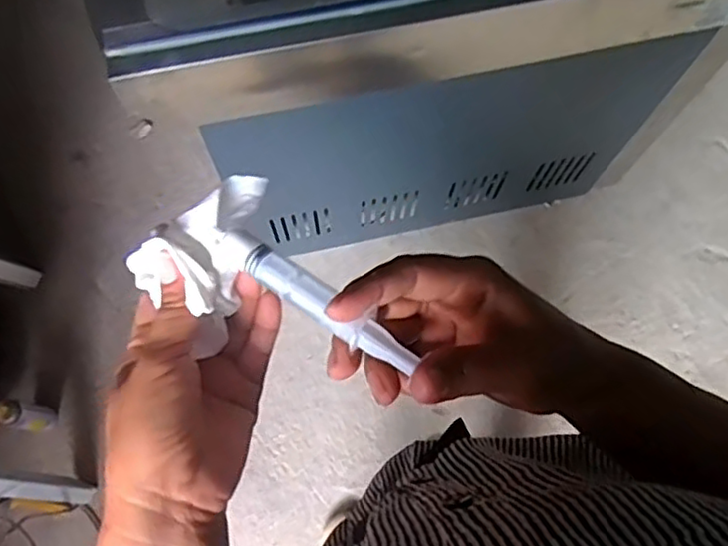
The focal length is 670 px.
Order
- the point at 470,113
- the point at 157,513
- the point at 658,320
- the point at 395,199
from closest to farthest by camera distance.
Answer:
the point at 157,513 → the point at 470,113 → the point at 395,199 → the point at 658,320

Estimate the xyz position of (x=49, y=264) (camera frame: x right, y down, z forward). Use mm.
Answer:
(-661, -18, 1398)

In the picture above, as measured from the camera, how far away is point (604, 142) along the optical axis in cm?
118.2

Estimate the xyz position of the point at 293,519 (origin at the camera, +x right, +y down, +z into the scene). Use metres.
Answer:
(-0.133, 0.464, 1.258)

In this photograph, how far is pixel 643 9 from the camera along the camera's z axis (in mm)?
800

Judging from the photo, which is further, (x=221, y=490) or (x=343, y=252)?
(x=343, y=252)

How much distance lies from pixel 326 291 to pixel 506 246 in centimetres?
116.7

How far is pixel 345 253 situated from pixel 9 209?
2.604 feet

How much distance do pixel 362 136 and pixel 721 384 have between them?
0.85 meters

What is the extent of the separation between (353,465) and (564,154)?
2.338 ft

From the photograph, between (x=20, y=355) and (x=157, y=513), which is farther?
(x=20, y=355)

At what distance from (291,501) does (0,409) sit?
0.55 metres

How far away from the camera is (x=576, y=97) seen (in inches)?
39.93

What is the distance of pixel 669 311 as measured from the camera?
1.37 metres

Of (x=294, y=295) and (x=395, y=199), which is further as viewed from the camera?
(x=395, y=199)

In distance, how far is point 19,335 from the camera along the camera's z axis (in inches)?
52.73

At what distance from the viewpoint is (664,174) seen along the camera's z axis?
145.9 cm

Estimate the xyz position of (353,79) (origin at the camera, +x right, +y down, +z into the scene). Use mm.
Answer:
(-23, -403, 1391)

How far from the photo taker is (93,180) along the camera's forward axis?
145.8cm

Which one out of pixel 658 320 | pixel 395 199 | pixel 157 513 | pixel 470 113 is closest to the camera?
pixel 157 513

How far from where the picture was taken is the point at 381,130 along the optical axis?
3.504ft

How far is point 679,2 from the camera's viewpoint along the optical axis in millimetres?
799

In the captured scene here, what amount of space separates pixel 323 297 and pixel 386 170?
88.0 cm
